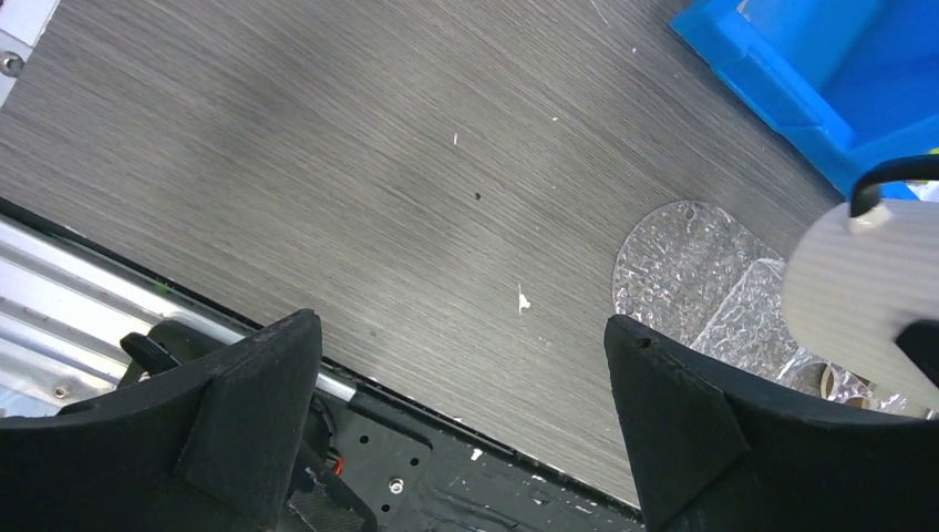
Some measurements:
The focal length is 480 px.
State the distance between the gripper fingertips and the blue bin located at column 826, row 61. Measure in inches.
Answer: 15.0 inches
